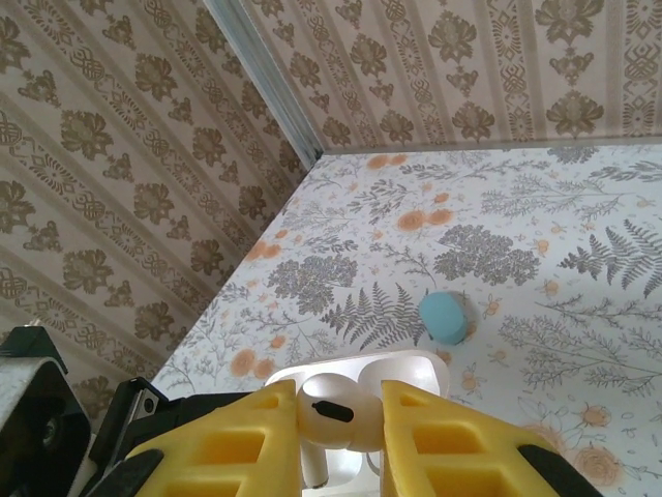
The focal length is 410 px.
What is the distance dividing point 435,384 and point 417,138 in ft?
2.163

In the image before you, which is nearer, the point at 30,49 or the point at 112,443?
the point at 112,443

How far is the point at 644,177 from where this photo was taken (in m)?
0.458

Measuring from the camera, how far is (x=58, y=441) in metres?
0.110

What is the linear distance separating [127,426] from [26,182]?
0.513 m

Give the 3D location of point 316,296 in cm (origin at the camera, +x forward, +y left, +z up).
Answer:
(56.6, 2.5, -6.8)

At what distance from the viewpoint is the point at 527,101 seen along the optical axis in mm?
568

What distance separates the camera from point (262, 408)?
0.255 ft

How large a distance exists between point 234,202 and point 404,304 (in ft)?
1.379

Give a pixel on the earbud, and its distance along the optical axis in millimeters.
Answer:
(331, 422), 80 millimeters

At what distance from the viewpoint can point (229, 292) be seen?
66.1cm

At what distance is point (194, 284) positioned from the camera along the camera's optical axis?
723 millimetres

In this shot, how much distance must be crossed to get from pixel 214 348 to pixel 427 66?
0.524 metres

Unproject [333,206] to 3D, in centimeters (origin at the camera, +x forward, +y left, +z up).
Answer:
(69.1, 0.1, 7.1)

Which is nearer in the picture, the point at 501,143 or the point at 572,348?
the point at 572,348

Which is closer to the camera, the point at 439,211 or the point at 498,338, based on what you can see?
the point at 498,338

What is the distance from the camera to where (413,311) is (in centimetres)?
47.7

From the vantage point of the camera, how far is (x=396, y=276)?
1.721 feet
